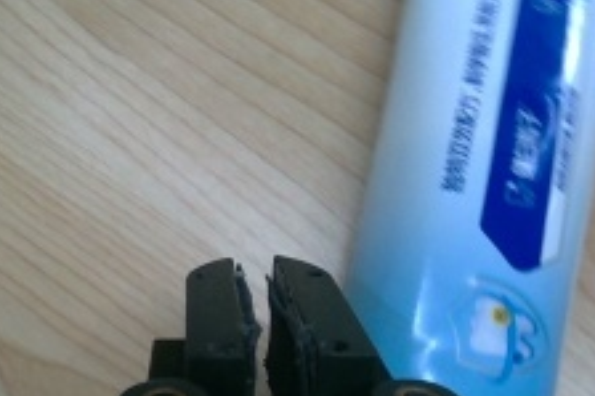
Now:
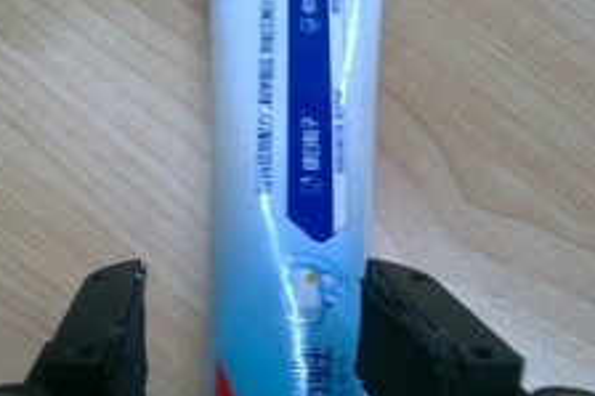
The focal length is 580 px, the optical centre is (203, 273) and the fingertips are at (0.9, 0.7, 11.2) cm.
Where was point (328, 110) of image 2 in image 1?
[555, 109]
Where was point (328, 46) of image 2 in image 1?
[564, 34]
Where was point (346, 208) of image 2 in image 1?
[560, 237]
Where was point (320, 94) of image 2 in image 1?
[547, 88]
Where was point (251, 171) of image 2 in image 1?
[440, 160]
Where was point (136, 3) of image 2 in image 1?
[259, 0]
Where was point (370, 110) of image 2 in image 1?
out of view
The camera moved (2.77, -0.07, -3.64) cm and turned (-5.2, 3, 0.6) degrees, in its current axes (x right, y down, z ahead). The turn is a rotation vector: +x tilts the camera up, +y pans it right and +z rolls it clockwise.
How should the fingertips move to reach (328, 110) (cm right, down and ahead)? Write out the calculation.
In image 1: (555, 109)
Lens distortion: small
With the camera's turn undone = (555, 109) rotated by (5.2, -3, -0.6) degrees = (523, 53)
Shift in x = 523 − 328 = 195 px
Pixels from centre = 523 − 203 = 320 px
Depth = (focal length × move right − pixels from centre × move ahead) ÷ shift = (580 × 2.77 − 320 × (-3.64)) ÷ 195 = (1606.6 − (-1164.8)) ÷ 195 = 2771.4 ÷ 195 = 14.2 cm
Right of the camera = (x − centre x) × depth ÷ focal length = (328 − 203) × 14.2 ÷ 580 = 3.1 cm
Down from the camera = (y − centre y) × depth ÷ focal length = (110 − 273) × 14.2 ÷ 580 = -4.0 cm
From the fingertips = (right, down, depth) − fingertips = (3.1, -4.0, 14.2) − (0.9, 0.7, 11.2) = (2.2, -4.7, 3.0) cm
Is that point where the fingertips would close? no
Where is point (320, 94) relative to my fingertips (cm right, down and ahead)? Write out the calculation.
In image 1: (547, 88)
Lens distortion: small
With the camera's turn undone = (547, 88) rotated by (5.2, -3, -0.6) degrees = (516, 31)
Shift in x = 516 − 320 = 196 px
Pixels from centre = 516 − 203 = 313 px
Depth = (focal length × move right − pixels from centre × move ahead) ÷ shift = (580 × 2.77 − 313 × (-3.64)) ÷ 196 = (1606.6 − (-1139.32)) ÷ 196 = 2745.92 ÷ 196 = 14.0 cm
Right of the camera = (x − centre x) × depth ÷ focal length = (320 − 203) × 14.0 ÷ 580 = 2.8 cm
Down from the camera = (y − centre y) × depth ÷ focal length = (94 − 273) × 14.0 ÷ 580 = -4.3 cm
From the fingertips = (right, down, depth) − fingertips = (2.8, -4.3, 14.0) − (0.9, 0.7, 11.2) = (1.9, -5.0, 2.8) cm
Is that point where the fingertips would close? no
